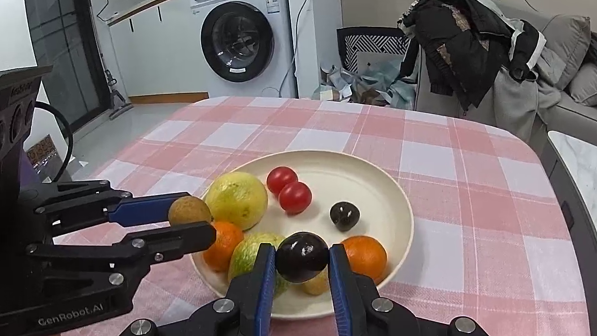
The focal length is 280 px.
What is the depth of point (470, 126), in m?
0.40
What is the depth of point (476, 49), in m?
0.88
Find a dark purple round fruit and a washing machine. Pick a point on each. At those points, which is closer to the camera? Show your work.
Dark purple round fruit: at (302, 256), depth ≈ 11.9 cm
Washing machine: at (243, 33), depth ≈ 157.0 cm
Compare the depths: 11.9 < 157.0
Closer: dark purple round fruit
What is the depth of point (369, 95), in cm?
157.7
